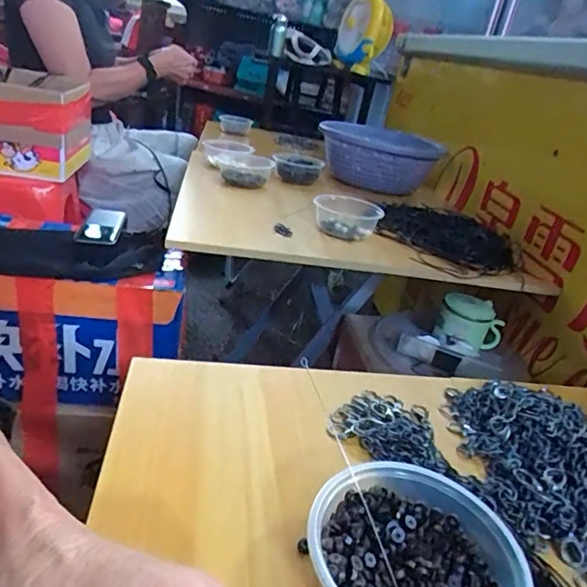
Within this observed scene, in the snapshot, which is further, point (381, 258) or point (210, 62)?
point (210, 62)

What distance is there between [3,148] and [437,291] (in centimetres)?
90.4

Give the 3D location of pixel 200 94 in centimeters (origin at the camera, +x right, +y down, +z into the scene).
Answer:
(-48.3, -103.3, 266.0)

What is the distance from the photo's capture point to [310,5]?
7.358ft

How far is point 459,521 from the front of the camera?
0.979ft

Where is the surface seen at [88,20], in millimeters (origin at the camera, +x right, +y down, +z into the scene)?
(-489, -651, 1220)

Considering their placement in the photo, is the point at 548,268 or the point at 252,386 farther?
the point at 548,268

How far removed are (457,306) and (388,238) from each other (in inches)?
6.15

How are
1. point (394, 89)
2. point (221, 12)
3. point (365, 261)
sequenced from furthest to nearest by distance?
point (221, 12), point (394, 89), point (365, 261)

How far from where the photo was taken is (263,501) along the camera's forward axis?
12.95 inches

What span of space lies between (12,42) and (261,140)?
68.9 centimetres

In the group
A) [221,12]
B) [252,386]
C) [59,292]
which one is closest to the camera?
[252,386]

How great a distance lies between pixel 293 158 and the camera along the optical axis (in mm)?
1063

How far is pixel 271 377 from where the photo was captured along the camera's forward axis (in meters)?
0.451

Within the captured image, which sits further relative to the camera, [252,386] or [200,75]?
[200,75]

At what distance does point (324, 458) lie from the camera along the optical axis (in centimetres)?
37.6

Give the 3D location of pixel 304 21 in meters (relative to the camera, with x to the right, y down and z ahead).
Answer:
(0.053, -1.277, 2.401)

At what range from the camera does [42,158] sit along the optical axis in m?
0.994

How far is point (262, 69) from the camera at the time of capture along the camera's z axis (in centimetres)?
233.8

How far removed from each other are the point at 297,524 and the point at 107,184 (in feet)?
3.826

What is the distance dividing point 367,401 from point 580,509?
0.546 feet

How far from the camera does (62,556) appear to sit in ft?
0.670

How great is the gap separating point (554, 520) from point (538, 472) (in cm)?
3.9
